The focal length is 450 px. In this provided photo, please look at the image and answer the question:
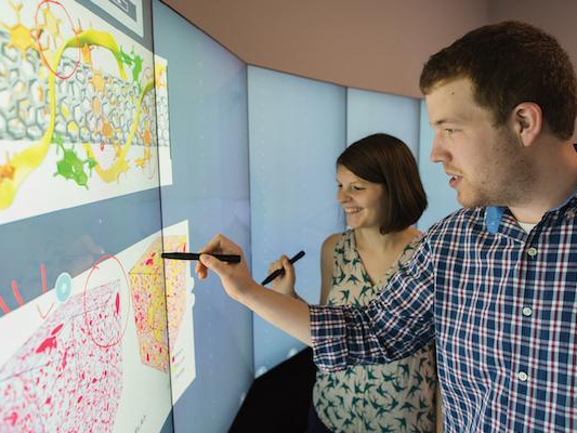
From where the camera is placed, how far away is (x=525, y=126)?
33.1 inches

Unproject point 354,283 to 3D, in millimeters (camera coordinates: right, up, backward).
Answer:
(226, -227, -1540)

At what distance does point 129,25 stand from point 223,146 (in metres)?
0.81

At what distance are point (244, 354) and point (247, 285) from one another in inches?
55.5

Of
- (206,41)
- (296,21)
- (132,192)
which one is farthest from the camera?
(296,21)

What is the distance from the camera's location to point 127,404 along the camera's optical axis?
1038mm

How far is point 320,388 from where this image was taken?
5.10 ft

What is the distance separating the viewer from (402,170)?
159 cm

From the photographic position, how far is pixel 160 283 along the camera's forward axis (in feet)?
4.15

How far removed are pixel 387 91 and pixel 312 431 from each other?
2.56 m

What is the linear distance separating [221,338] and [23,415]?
4.09 feet

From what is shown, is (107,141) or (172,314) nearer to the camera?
(107,141)

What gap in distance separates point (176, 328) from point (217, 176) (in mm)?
635

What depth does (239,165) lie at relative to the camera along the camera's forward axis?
212cm

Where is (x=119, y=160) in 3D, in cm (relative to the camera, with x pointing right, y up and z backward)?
(-37, 12, -102)

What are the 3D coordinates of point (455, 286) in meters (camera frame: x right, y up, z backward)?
(0.37, -0.16, -1.00)

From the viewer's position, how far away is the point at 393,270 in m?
1.47

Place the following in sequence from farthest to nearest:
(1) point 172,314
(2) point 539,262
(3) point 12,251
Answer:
1. (1) point 172,314
2. (2) point 539,262
3. (3) point 12,251

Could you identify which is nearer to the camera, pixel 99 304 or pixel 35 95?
pixel 35 95

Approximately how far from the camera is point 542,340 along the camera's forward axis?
0.85m

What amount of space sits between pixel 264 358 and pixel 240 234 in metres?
0.92

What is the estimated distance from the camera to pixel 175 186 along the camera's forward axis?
4.60 ft

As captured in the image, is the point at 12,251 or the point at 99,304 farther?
the point at 99,304
